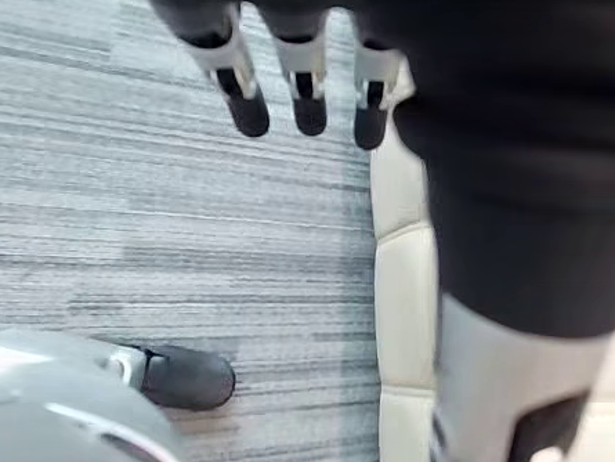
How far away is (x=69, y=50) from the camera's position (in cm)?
56.9

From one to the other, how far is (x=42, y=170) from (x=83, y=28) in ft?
0.648

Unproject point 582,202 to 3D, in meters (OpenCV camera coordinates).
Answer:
(0.040, -0.004, 0.056)

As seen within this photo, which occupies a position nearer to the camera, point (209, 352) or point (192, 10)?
point (192, 10)

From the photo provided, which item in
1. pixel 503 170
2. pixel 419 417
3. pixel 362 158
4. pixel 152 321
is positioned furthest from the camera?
pixel 362 158

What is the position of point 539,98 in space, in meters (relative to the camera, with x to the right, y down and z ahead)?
(0.032, -0.018, 0.053)

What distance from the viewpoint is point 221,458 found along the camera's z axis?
52.9 cm

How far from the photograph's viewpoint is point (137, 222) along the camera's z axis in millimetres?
547

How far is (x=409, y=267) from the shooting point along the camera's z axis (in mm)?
472

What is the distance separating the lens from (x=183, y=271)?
54.9cm

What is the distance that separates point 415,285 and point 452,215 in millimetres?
401

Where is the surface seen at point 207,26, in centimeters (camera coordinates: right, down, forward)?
(-2.2, -4.6, 9.7)

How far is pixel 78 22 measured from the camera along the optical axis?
57.8 centimetres

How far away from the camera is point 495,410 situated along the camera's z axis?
9.3 cm

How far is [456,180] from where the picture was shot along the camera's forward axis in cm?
6.6

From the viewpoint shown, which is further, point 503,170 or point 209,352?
point 209,352

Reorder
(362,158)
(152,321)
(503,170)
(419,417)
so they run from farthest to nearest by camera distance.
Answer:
(362,158) > (152,321) > (419,417) > (503,170)

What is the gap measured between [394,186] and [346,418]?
31.5cm

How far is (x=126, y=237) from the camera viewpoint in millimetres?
541

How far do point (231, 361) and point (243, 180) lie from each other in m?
0.236

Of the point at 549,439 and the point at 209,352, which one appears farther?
the point at 209,352

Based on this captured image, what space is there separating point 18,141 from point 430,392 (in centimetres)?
54.5

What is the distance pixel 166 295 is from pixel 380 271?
26.5cm
